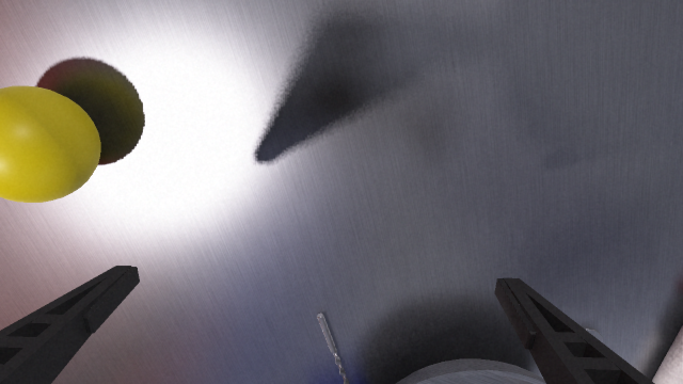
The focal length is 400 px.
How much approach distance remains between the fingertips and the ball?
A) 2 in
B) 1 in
B

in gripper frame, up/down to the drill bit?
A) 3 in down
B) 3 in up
A

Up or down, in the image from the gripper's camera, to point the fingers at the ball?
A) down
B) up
B

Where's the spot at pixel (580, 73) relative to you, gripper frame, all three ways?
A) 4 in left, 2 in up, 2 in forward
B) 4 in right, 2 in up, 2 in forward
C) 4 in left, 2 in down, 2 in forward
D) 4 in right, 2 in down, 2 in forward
B

